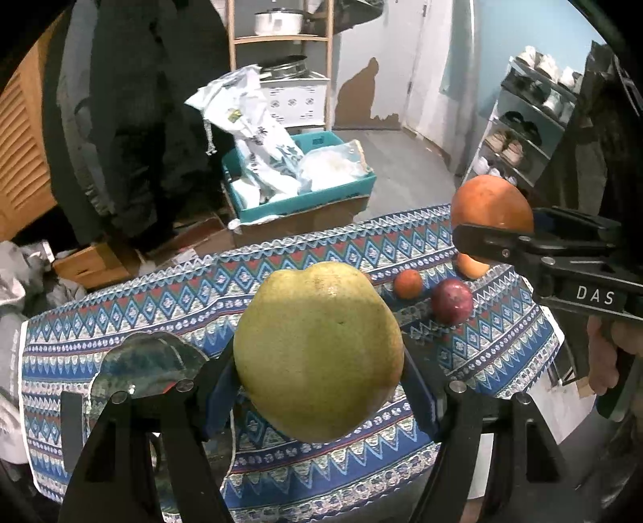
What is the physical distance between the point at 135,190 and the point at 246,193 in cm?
27.0

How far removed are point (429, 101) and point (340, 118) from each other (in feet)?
2.190

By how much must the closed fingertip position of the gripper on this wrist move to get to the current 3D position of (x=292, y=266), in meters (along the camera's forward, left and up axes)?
(0.250, 0.042, 0.043)

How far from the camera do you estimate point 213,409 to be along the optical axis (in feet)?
0.218

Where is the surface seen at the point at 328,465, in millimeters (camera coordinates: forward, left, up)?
(217, -10, -220)

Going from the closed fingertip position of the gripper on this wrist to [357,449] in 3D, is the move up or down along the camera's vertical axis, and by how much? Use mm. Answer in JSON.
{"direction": "down", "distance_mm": 176}

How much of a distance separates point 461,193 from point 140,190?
1.899ft

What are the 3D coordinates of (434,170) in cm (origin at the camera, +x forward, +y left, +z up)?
(131.7, -70.9, 62.1)

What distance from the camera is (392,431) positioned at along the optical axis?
0.250 meters

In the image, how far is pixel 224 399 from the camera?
76mm

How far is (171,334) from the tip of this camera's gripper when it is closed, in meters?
0.228

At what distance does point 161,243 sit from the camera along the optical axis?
0.691 meters

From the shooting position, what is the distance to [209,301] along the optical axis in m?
0.328

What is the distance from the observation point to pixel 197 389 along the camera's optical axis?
7.0 cm

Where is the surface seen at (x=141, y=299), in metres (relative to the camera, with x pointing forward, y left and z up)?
(0.323, 0.291, -0.046)

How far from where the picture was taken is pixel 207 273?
0.355 metres

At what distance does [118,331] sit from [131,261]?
0.559 m

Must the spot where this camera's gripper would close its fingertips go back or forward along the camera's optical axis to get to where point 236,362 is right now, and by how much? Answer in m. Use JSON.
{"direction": "back", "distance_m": 0.044}

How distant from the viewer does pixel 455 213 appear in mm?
132

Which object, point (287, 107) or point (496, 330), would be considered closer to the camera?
point (496, 330)

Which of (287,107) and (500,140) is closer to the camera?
(287,107)

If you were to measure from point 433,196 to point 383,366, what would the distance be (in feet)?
4.213

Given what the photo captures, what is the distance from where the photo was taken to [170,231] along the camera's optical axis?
2.387 ft

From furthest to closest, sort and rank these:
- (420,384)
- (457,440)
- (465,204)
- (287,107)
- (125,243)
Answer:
(125,243)
(287,107)
(465,204)
(420,384)
(457,440)

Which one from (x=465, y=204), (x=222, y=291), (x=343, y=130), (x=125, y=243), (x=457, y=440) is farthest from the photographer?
(x=343, y=130)

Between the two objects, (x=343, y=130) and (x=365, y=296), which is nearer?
(x=365, y=296)

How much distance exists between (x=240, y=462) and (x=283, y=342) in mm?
257
